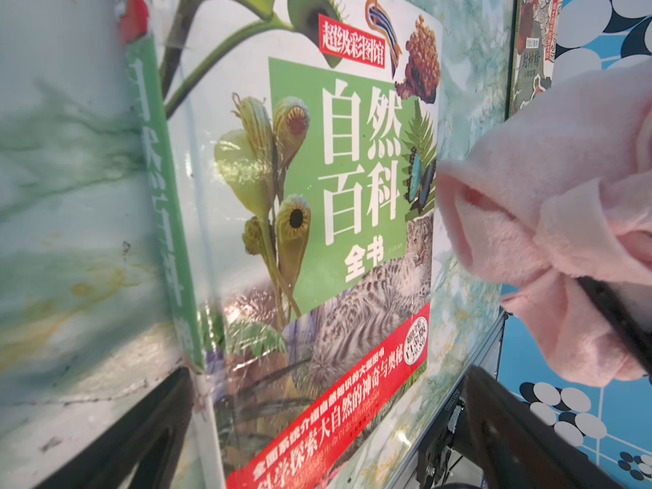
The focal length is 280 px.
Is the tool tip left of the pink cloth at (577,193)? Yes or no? Yes
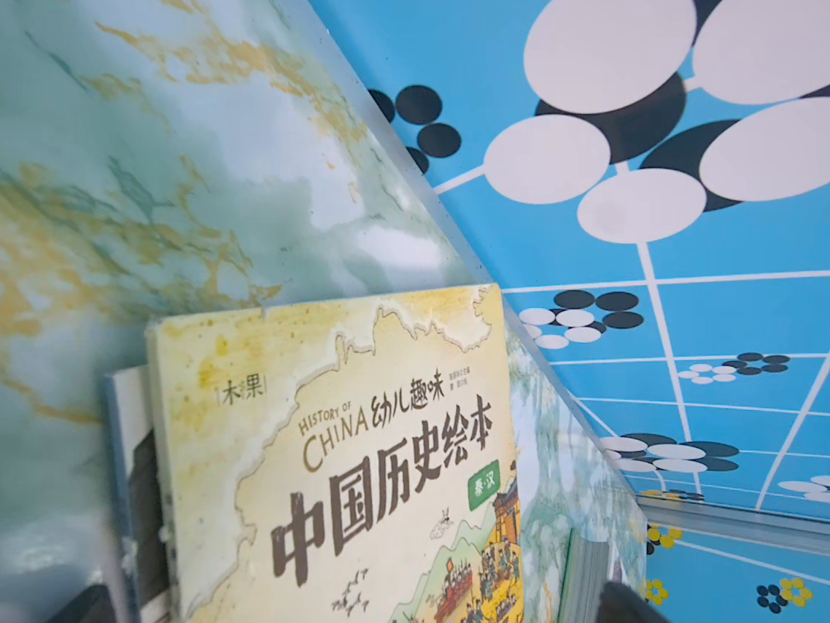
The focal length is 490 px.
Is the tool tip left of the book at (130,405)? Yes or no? No
